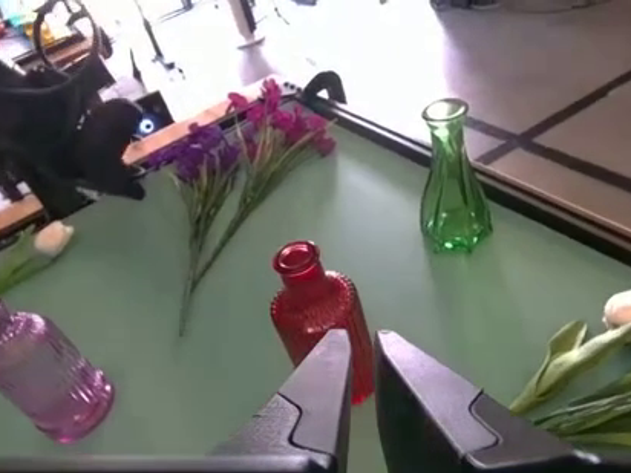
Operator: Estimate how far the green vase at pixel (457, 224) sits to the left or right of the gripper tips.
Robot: 10.8 cm to the right.
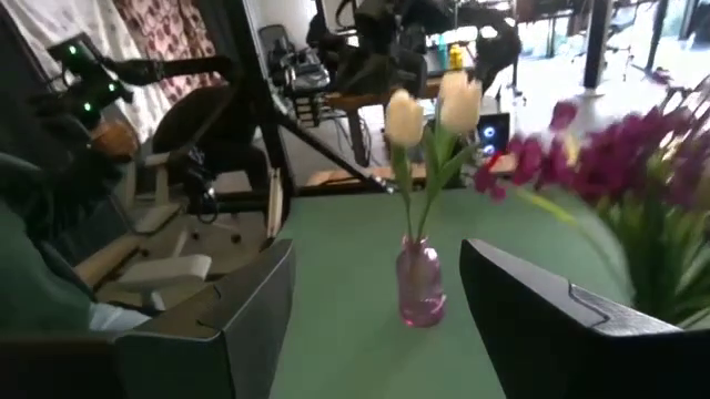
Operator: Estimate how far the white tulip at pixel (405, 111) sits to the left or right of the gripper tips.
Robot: 3.5 cm to the right.
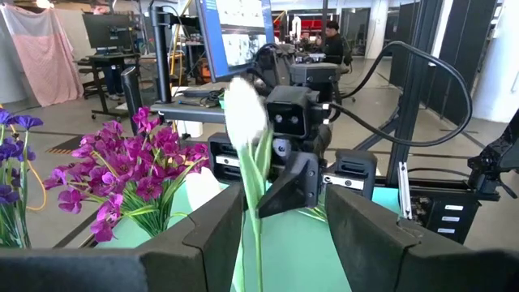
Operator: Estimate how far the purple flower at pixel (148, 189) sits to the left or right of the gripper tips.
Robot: 15.3 cm to the left.
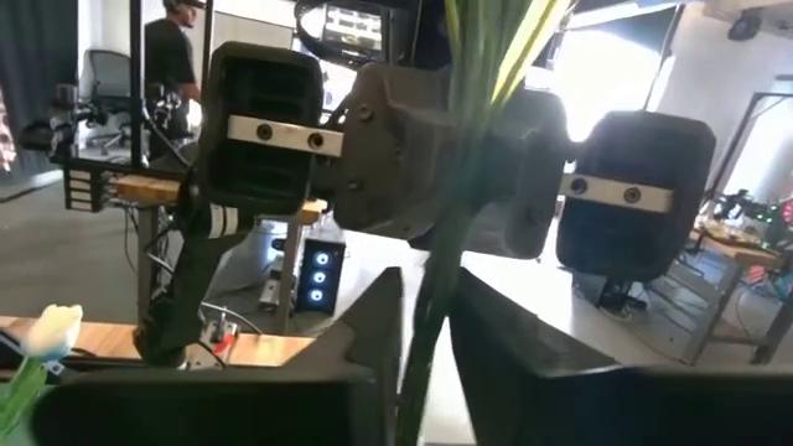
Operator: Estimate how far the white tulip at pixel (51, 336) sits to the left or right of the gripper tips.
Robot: 29.5 cm to the left.
